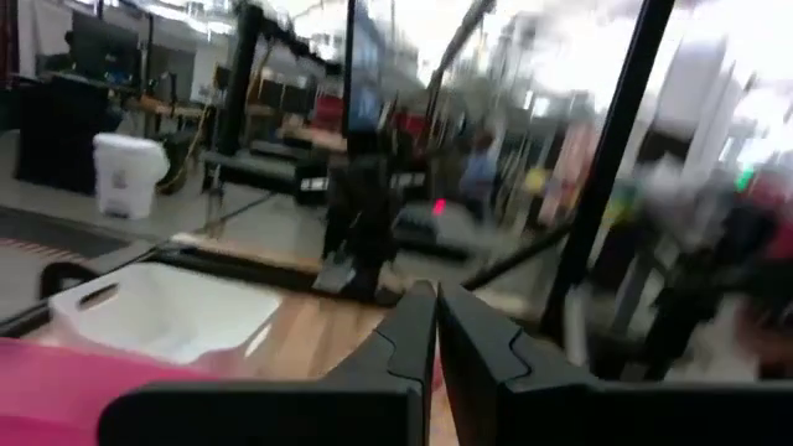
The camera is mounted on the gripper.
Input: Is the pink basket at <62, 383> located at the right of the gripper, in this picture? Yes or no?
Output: No.
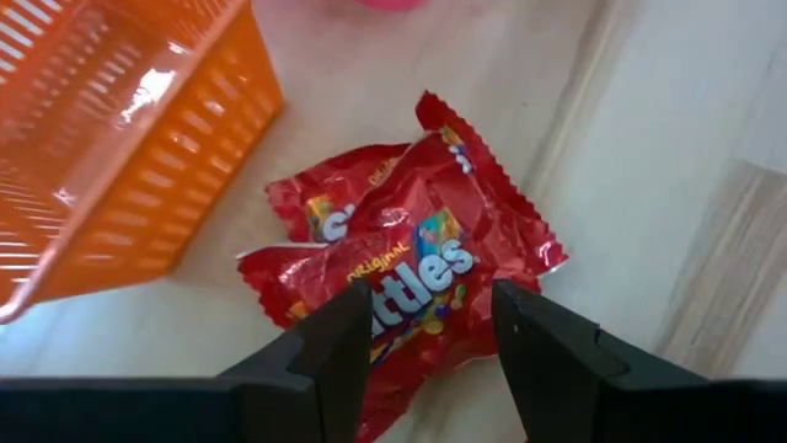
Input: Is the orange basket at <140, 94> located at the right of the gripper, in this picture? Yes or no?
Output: No.
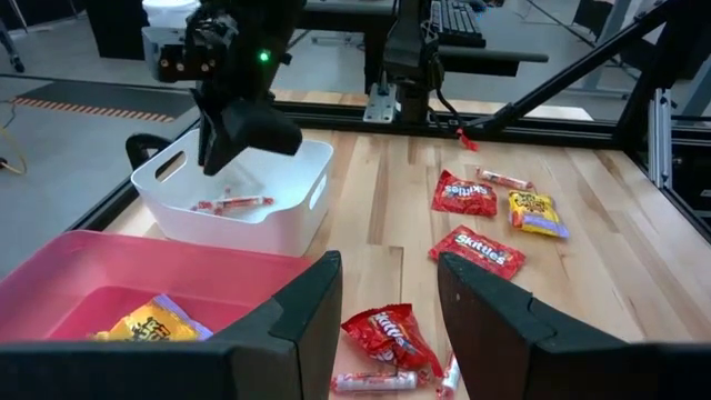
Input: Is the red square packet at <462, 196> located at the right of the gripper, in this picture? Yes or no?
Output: Yes.
